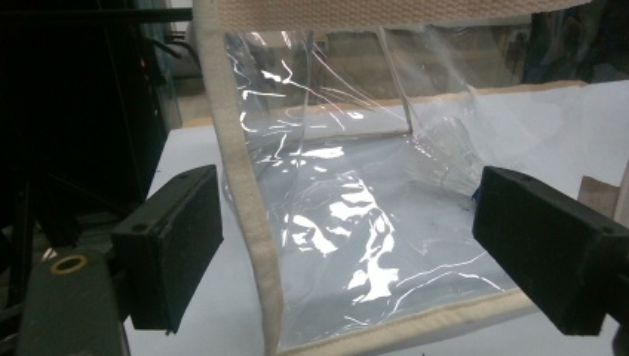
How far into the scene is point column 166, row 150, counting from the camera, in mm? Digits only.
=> 361
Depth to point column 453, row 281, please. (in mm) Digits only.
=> 196
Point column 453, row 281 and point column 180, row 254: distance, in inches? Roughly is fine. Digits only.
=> 7
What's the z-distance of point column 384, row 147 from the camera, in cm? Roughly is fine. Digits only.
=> 36
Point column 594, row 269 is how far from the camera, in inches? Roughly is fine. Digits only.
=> 3
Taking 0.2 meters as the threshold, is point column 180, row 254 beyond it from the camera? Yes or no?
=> no
